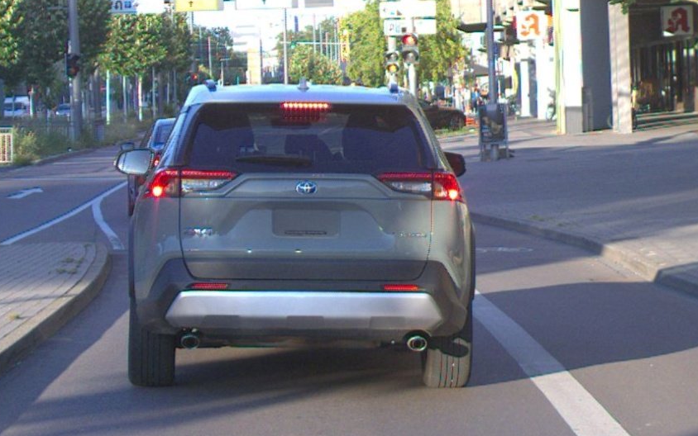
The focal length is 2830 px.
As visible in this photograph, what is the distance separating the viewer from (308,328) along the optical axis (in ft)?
46.3

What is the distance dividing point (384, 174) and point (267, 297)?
858 mm

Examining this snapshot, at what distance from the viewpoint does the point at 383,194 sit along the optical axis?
14.2 meters

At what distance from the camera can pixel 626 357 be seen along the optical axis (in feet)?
59.2

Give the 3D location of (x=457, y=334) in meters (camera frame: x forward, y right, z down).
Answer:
(14.32, 0.55, 0.59)

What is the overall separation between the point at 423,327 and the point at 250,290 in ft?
2.90

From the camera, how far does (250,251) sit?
14.2 metres

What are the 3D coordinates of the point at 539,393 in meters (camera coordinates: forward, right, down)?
(15.75, 1.06, 0.97)

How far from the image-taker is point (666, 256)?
88.9ft

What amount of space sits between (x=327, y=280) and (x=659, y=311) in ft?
27.0

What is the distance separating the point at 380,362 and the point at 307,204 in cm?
94

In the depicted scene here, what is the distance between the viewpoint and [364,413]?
14.5 metres

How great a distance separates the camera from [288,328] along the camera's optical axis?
46.3ft

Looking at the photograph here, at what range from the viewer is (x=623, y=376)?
16738 mm

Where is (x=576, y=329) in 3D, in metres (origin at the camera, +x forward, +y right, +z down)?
(20.22, 1.62, 0.79)

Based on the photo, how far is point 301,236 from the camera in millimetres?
14253
